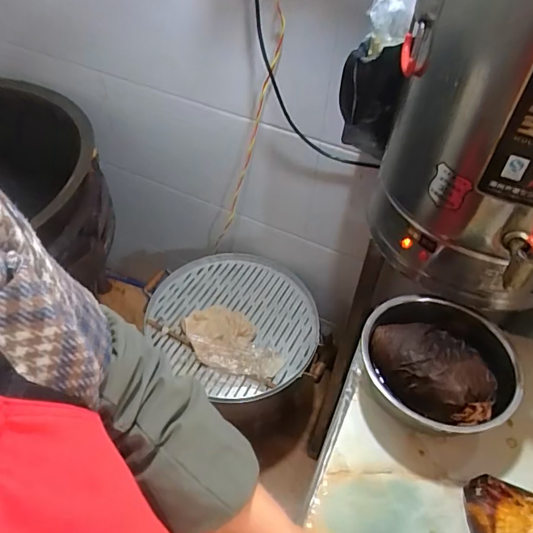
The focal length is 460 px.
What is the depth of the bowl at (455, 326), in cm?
64.1
